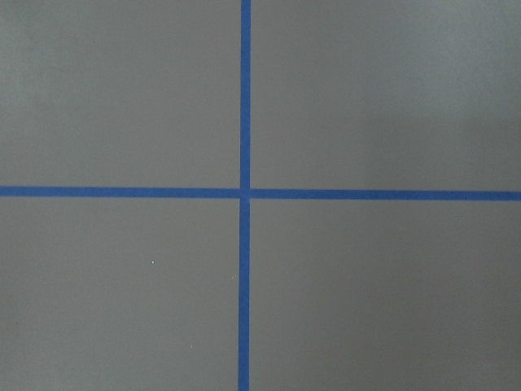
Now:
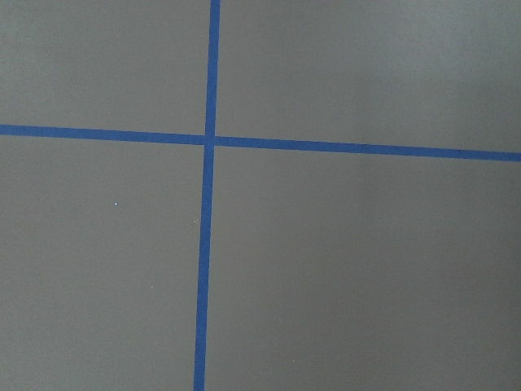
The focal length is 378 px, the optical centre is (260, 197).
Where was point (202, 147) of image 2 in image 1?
[237, 200]
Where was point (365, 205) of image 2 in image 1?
[408, 254]
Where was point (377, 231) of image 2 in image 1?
[421, 281]
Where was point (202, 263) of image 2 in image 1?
[242, 321]
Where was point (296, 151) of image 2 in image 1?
[334, 200]
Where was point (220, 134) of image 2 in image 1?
[255, 187]
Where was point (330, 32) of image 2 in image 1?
[364, 75]
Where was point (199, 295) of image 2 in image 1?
[239, 354]
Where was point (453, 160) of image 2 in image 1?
[499, 202]
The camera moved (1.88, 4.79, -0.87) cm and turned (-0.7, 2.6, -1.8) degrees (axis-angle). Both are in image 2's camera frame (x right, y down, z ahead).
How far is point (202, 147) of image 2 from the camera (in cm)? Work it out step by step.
In image 1: (237, 200)
Lens distortion: small
Without the rotation = (237, 200) rotated by (0.7, -2.6, 1.8) degrees = (220, 194)
Disparity in y = 194 - 147 = 47 px
Pixels from centre = 194 - 197 = -3 px
Depth = (focal length * move down - pixels from centre * move ahead) / disparity = (378 * 4.79 - (-3) * (-0.87)) / 47 = (1810.62 - 2.61) / 47 = 1808.01 / 47 = 38.5 cm
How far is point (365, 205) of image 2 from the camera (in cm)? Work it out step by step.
In image 1: (408, 254)
Lens distortion: small
Without the rotation = (408, 254) rotated by (0.7, -2.6, 1.8) degrees = (387, 253)
Disparity in y = 253 - 205 = 48 px
Pixels from centre = 253 - 197 = 56 px
Depth = (focal length * move down - pixels from centre * move ahead) / disparity = (378 * 4.79 - 56 * (-0.87)) / 48 = (1810.62 - (-48.72)) / 48 = 1859.34 / 48 = 38.7 cm
